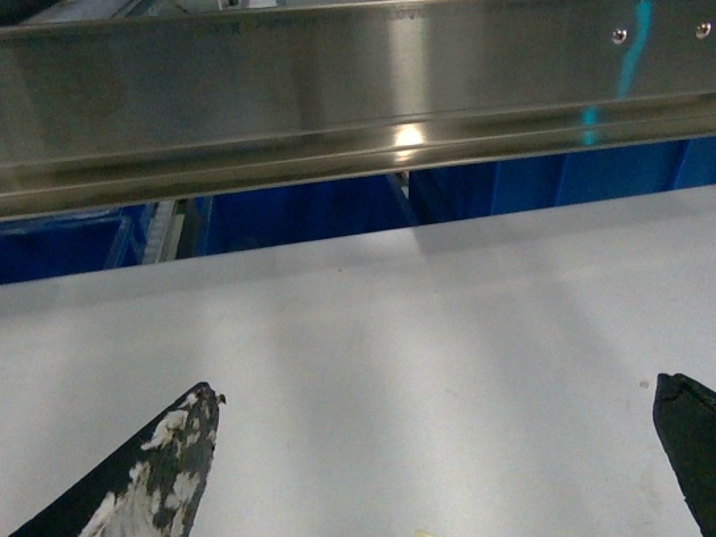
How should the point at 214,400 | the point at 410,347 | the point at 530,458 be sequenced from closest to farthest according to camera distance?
the point at 214,400, the point at 530,458, the point at 410,347

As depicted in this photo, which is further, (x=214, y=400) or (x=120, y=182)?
(x=120, y=182)

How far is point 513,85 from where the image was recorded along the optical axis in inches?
12.76

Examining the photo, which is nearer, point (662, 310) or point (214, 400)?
point (214, 400)

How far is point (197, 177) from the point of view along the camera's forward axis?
13.04 inches

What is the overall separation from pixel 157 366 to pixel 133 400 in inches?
1.03

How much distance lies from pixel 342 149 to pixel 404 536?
0.725ft

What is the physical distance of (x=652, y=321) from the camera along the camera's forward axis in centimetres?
35.3

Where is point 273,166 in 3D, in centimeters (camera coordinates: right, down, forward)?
(-5.1, -6.3, 33.6)

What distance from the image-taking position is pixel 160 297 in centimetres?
38.8

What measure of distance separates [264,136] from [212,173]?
1.60 inches

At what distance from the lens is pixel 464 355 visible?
33.8 centimetres

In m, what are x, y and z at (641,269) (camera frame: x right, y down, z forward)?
(0.214, 0.001, 0.390)

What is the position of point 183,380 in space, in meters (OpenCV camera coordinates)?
(-0.105, 0.069, 0.334)

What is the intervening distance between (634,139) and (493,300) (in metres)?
0.15

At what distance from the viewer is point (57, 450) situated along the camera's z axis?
1.000 feet

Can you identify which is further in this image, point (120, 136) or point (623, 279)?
point (623, 279)

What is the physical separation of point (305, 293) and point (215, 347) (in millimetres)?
71

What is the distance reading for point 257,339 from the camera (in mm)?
355

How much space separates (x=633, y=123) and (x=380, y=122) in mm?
176

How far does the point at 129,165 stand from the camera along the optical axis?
322 mm

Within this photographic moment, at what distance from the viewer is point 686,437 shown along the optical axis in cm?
8.8

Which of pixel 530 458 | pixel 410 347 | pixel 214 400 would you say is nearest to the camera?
pixel 214 400
